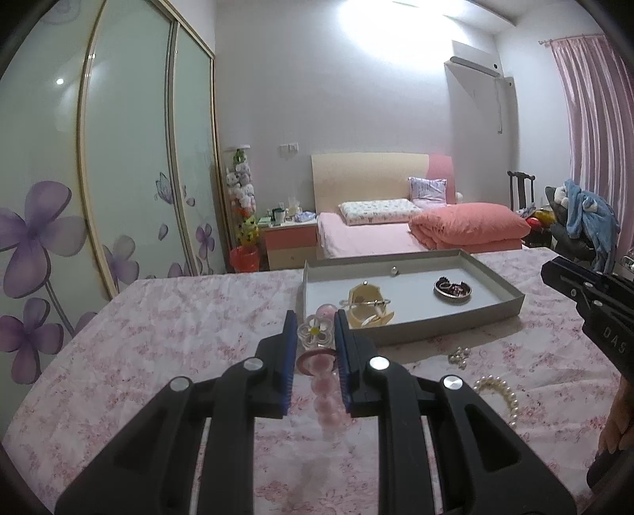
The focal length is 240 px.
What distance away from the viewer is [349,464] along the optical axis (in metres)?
0.138

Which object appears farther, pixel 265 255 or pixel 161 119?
pixel 265 255

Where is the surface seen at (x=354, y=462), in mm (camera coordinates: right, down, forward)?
(30, 160, 139)

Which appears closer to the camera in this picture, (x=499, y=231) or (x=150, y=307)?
(x=150, y=307)

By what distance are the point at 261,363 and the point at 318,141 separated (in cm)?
228.2

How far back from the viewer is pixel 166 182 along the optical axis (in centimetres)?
121.4

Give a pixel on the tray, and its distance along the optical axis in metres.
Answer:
(443, 323), 0.258 metres

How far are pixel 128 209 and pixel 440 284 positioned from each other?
3.986ft

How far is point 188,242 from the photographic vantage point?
144.9cm

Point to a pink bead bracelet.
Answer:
(327,396)

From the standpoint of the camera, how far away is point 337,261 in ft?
1.461

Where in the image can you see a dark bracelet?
(452, 290)

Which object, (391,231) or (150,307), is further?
(391,231)

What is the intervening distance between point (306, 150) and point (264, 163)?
405 millimetres

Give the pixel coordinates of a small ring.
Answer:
(394,270)

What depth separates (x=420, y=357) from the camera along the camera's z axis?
24.2cm

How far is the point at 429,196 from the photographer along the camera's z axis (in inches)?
82.36

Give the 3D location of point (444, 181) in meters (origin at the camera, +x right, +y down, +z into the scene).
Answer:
(1.300, -0.785, 2.140)

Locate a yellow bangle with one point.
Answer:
(368,309)

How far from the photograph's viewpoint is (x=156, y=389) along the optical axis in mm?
203

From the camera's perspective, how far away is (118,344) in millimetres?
267

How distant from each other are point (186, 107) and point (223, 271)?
4.711 feet
